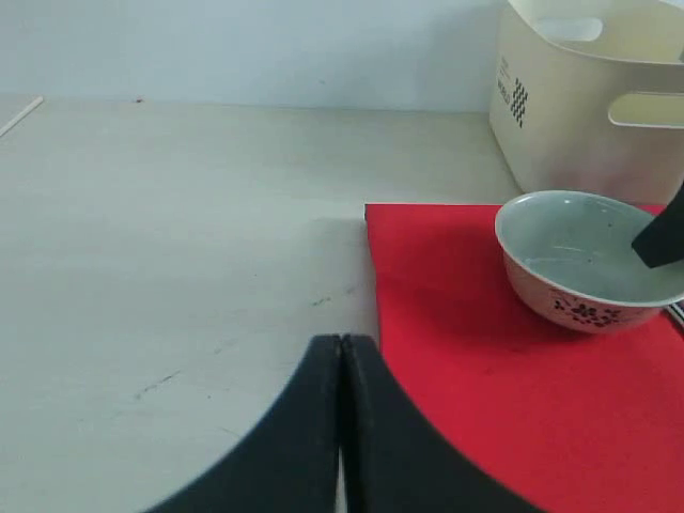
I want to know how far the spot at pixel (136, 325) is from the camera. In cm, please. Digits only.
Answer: 36
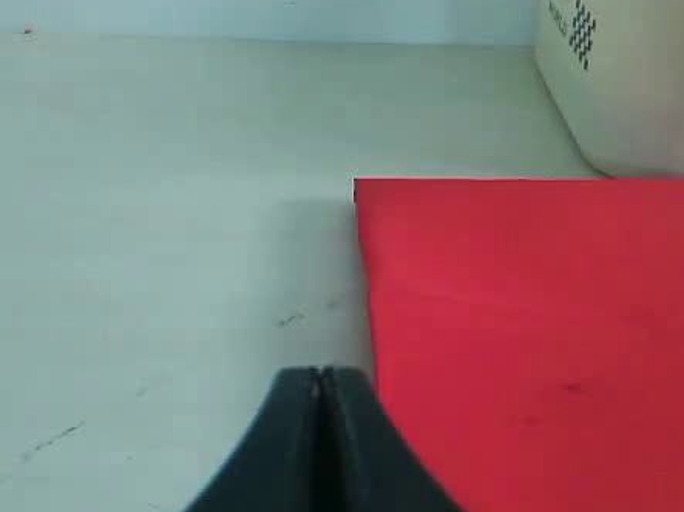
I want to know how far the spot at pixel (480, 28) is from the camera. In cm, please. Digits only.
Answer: 66
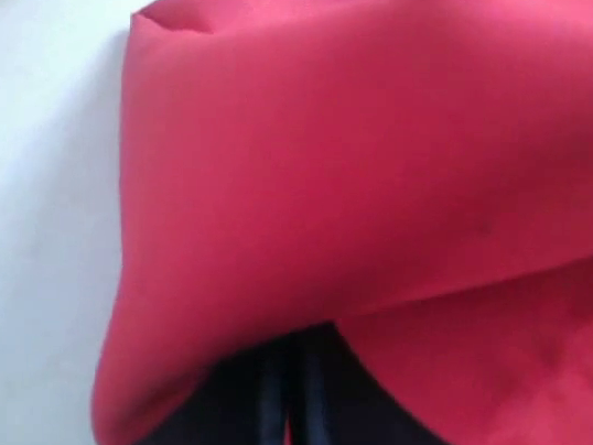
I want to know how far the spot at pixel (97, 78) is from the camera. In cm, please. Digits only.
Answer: 15
